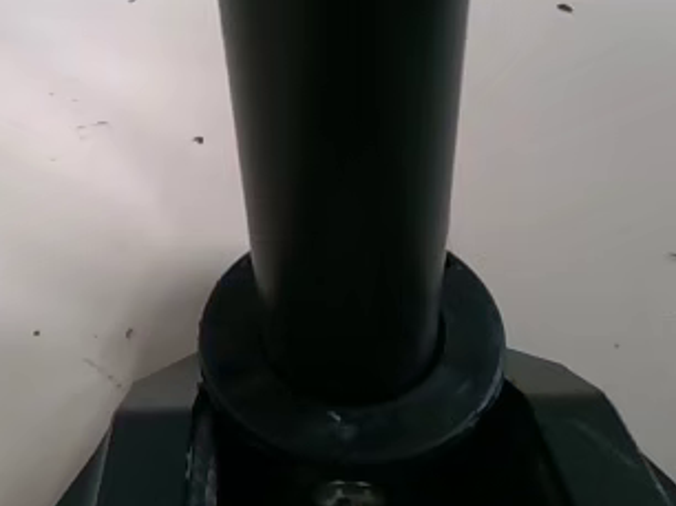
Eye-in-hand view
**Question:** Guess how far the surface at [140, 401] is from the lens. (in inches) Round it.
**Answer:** 3

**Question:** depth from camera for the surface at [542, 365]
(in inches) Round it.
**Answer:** 3

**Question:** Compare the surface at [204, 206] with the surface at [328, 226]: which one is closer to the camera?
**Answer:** surface at [328, 226]

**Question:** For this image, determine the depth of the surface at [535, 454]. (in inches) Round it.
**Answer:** 3

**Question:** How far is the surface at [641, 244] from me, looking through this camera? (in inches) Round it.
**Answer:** 5

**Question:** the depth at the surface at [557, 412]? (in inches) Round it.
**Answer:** 3

